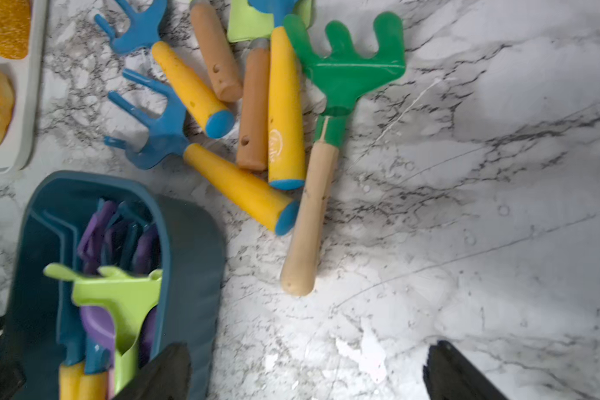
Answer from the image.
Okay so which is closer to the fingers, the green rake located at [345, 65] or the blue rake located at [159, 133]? the green rake
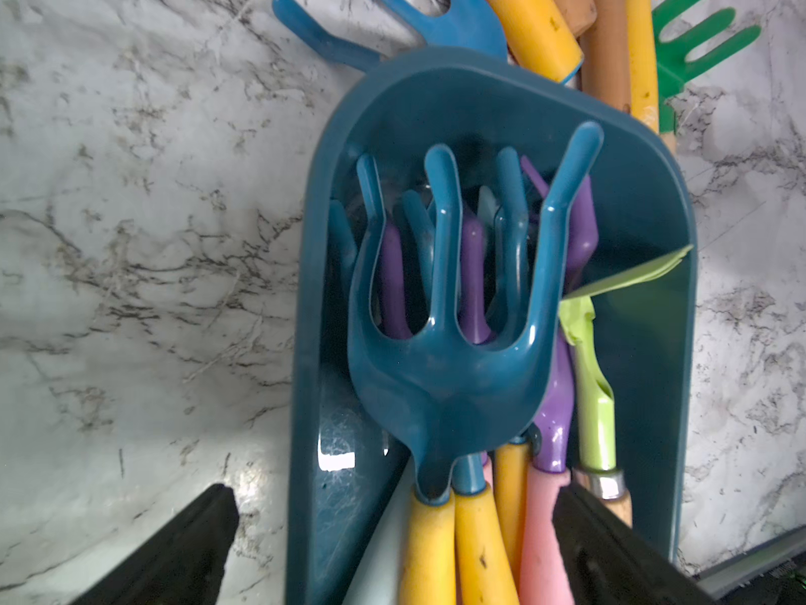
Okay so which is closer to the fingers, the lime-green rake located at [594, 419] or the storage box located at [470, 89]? the lime-green rake
